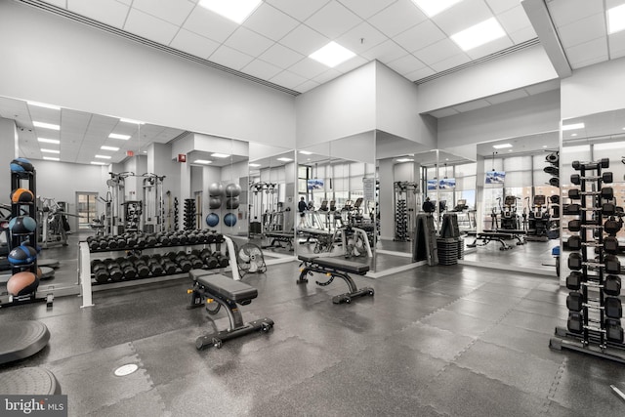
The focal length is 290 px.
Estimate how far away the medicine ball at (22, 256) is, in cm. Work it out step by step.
Opposite edges: (8, 255), (36, 255)
Real size ≈ 32.0 cm
Size in pixels = 36 - 8 = 28 px
Distance from the camera = focal length · real size / size in pixels = 290 · 32.0 / 28 = 331.4 cm
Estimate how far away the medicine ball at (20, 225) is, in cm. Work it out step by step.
Opposite edges: (8, 224), (36, 224)
Real size ≈ 32.2 cm
Size in pixels = 36 - 8 = 28 px
Distance from the camera = focal length · real size / size in pixels = 290 · 32.2 / 28 = 333.5 cm
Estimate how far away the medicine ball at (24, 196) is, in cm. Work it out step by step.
Opposite edges: (11, 196), (34, 196)
Real size ≈ 26.2 cm
Size in pixels = 34 - 11 = 23 px
Distance from the camera = focal length · real size / size in pixels = 290 · 26.2 / 23 = 330.3 cm
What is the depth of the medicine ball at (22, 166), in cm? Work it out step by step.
Opposite edges: (9, 166), (33, 166)
Real size ≈ 27.6 cm
Size in pixels = 33 - 9 = 24 px
Distance from the camera = focal length · real size / size in pixels = 290 · 27.6 / 24 = 333.5 cm
